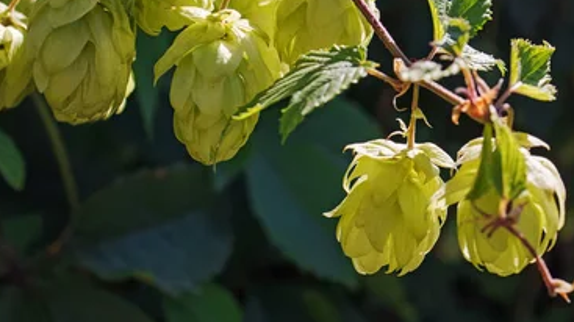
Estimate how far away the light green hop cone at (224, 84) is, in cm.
37.0
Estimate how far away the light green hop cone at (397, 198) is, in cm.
37.9
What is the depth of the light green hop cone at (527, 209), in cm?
35.5
